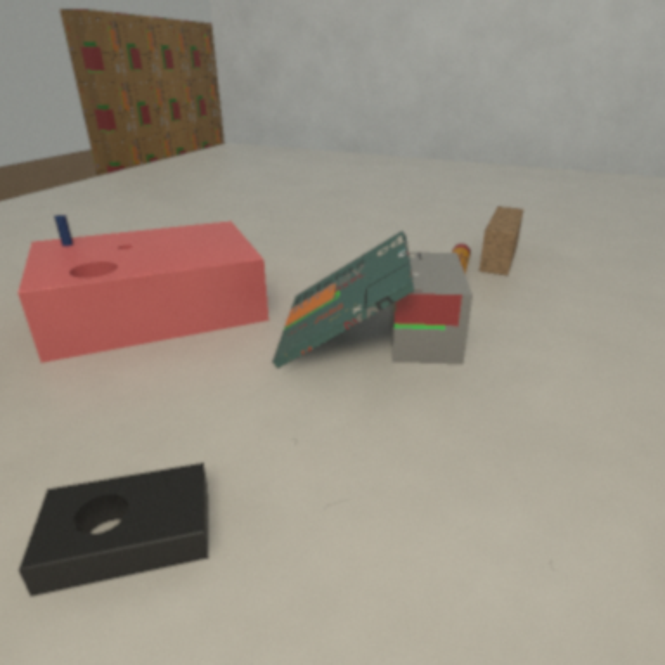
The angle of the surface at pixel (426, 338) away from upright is 0°.
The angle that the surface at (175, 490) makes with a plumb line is 90°.
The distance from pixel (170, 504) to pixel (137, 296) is 0.167 m.
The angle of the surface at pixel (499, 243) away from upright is 0°.
